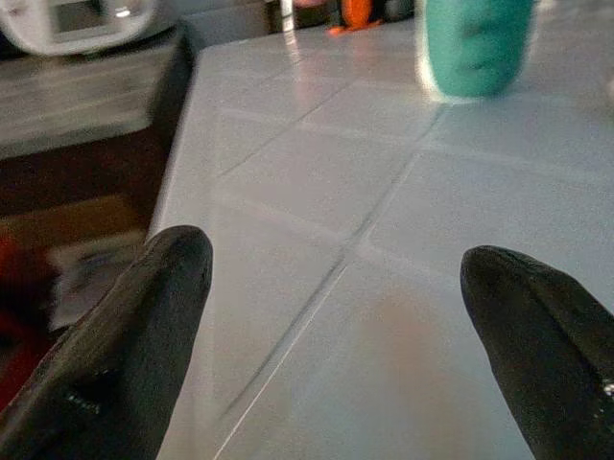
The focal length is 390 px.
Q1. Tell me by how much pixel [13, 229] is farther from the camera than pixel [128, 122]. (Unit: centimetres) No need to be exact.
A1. 54

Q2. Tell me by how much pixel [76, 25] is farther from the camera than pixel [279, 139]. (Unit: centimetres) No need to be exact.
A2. 38

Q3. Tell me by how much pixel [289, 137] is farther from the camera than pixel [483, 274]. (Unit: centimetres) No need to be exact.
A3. 20

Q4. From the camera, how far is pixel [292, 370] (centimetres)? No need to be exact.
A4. 13

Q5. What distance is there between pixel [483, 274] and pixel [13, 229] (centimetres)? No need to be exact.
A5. 114

